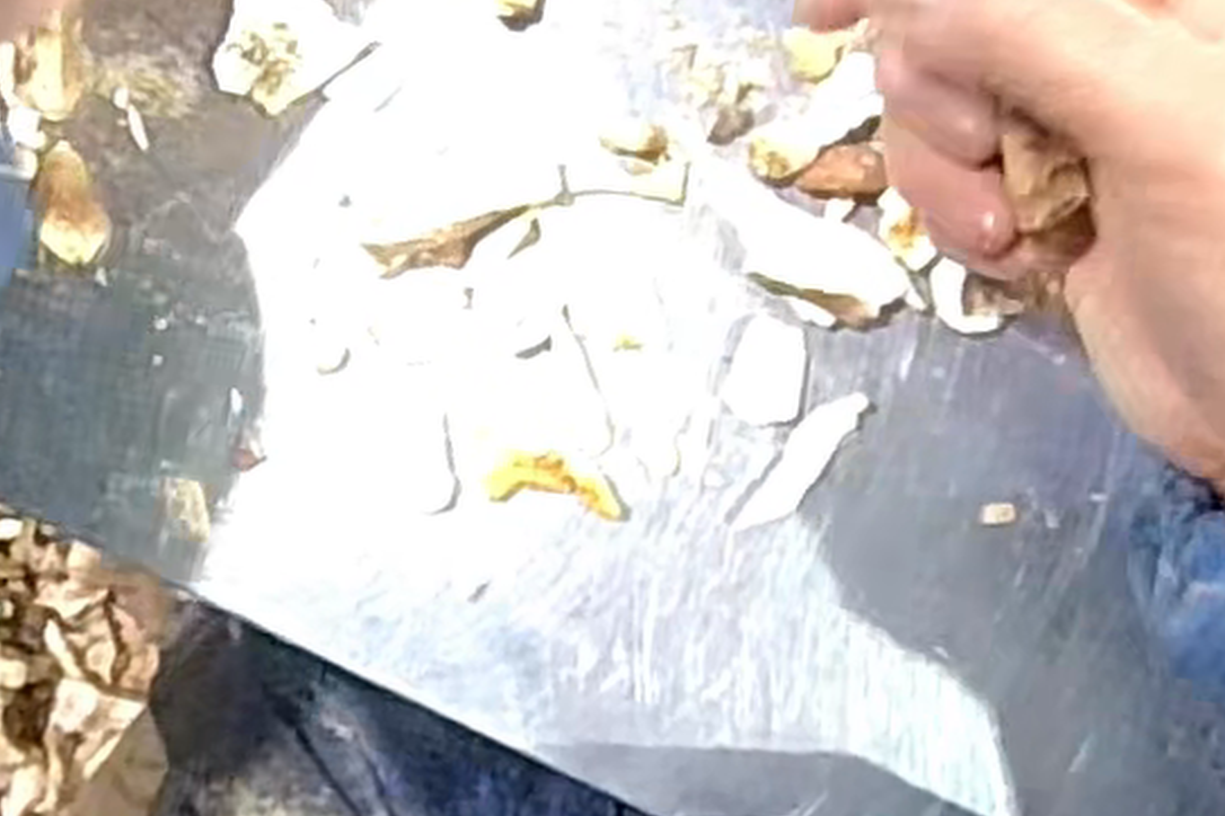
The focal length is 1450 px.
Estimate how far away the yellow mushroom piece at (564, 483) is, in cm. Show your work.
Endpoints: (483, 482), (625, 506)
True size ≈ 3.3 cm
Apparent size = √((625 - 483)² + (506 - 482)²) = 144 px
Depth = focal length × true size / apparent size = 1450 × 3.3 / 144 = 33.2 cm
